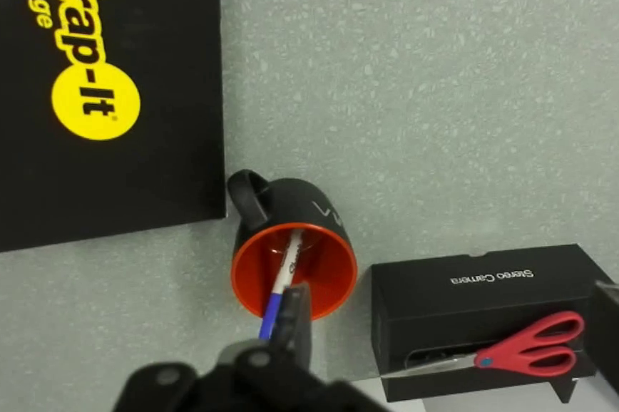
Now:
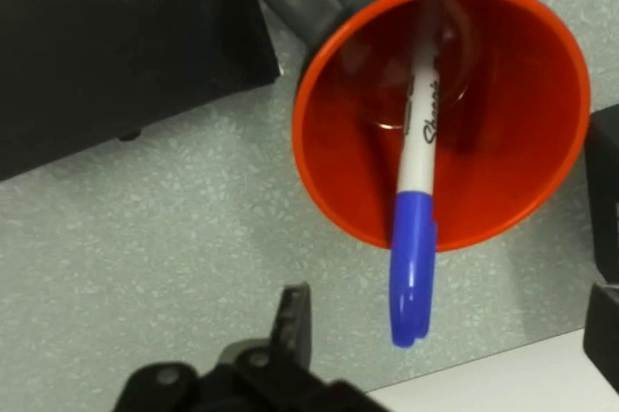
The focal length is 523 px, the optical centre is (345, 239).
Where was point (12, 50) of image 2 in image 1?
[100, 185]
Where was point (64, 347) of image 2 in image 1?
[20, 337]
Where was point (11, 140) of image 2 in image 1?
[80, 223]
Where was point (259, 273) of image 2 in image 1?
[175, 312]
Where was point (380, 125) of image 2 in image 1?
[269, 249]
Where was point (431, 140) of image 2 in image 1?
[292, 272]
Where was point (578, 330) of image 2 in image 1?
[358, 381]
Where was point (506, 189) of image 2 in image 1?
[321, 299]
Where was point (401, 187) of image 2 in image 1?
[274, 290]
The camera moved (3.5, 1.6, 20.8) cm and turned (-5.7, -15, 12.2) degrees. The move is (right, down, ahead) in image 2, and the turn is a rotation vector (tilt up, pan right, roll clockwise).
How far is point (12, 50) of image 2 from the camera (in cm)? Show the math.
In image 1: (100, 185)
Lens distortion: small
Without the rotation = (100, 185) rotated by (5.7, 15, -12.2) degrees = (239, 174)
Parallax in x = 239 − 12 = 227 px
Pixels from centre = 239 − 345 = -106 px
Depth = (focal length × move right − pixels from centre × move ahead) / parallax = (523 × 3.5 − (-106) × 20.8) / 227 = (1830.5 − (-2204.8)) / 227 = 4035.3 / 227 = 17.8 cm
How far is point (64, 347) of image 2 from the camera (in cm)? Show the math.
In image 1: (20, 337)
Lens distortion: small
Without the rotation = (20, 337) rotated by (5.7, 15, -12.2) degrees = (208, 321)
Parallax in x = 208 − 64 = 144 px
Pixels from centre = 208 − 345 = -137 px
Depth = (focal length × move right − pixels from centre × move ahead) / parallax = (523 × 3.5 − (-137) × 20.8) / 144 = (1830.5 − (-2849.6)) / 144 = 4680.1 / 144 = 32.5 cm
